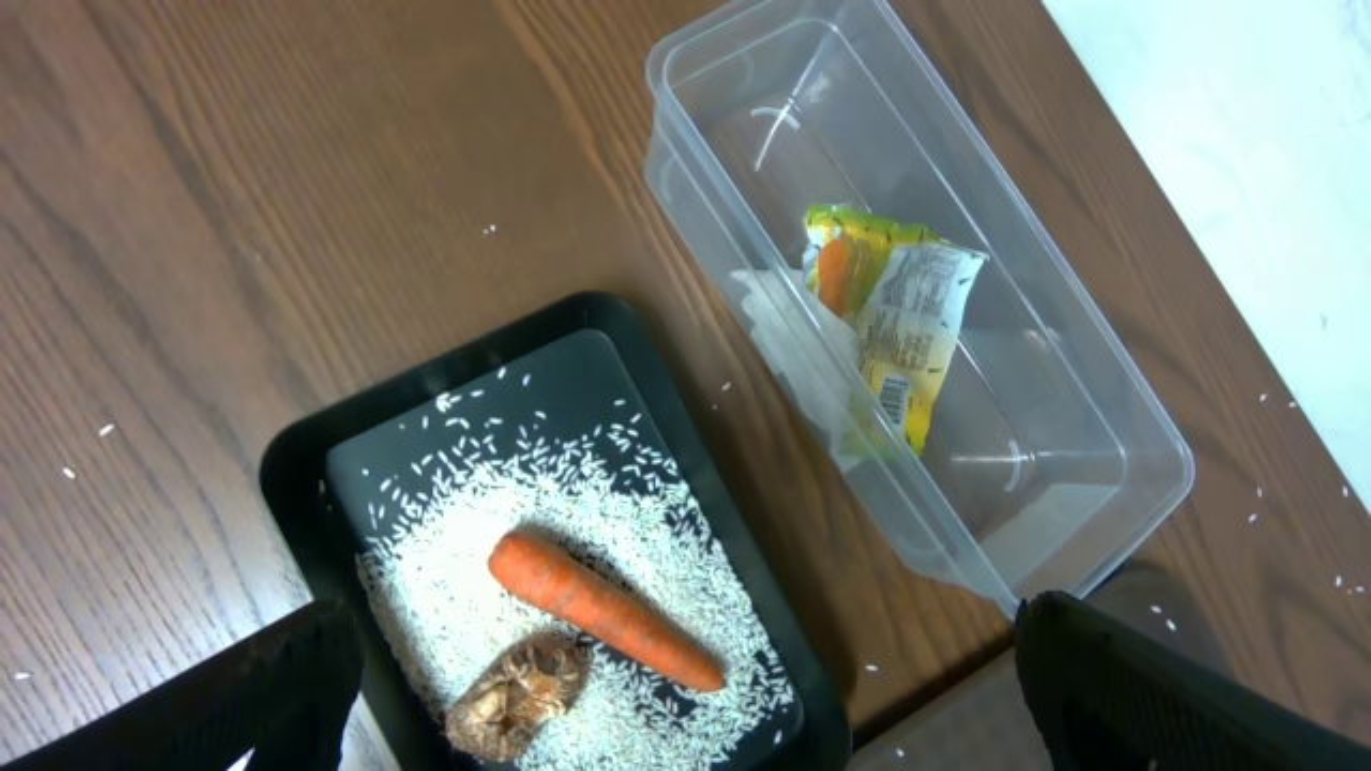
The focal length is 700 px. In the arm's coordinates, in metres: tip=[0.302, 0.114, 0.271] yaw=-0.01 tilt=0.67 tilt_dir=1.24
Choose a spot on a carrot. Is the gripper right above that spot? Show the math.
Carrot: at (536, 568)
Where the gripper would land: (555, 539)
Offset right in the image ≈ -0.010 m
Offset up in the image ≈ -0.012 m
Image right, in the arm's axes = (cos(yaw), sin(yaw)) = (cos(-0.01), sin(-0.01)) = (1.000, -0.010)
Image up, in the arm's axes = (-sin(yaw), cos(yaw)) = (0.010, 1.000)
Move = offset right * image right + offset up * image up = -0.010 * (1.000, -0.010) + (-0.012) * (0.010, 1.000) = (-0.010, -0.012) m
New position = tip + move = (0.302, 0.114) + (-0.010, -0.012) = (0.292, 0.102) m
Distance to move = sqrt((-0.010)^2 + (-0.012)^2) = 0.016 m
Lined up (within 0.02 m)? 0.016 < 0.02, so yes
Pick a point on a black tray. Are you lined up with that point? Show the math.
Black tray: at (322, 532)
Where the gripper would land: (555, 539)
Offset right in the image ≈ -0.112 m
Offset up in the image ≈ 0.003 m
Image right, in the arm's axes = (cos(yaw), sin(yaw)) = (cos(-0.01), sin(-0.01)) = (1.000, -0.010)
Image up, in the arm's axes = (-sin(yaw), cos(yaw)) = (0.010, 1.000)
Move = offset right * image right + offset up * image up = -0.112 * (1.000, -0.010) + 0.003 * (0.010, 1.000) = (-0.112, 0.004) m
New position = tip + move = (0.302, 0.114) + (-0.112, 0.004) = (0.190, 0.118) m
Distance to move = sqrt((-0.112)^2 + 0.004^2) = 0.112 m
Lined up (within 0.02 m)? 0.112 >= 0.02, so no
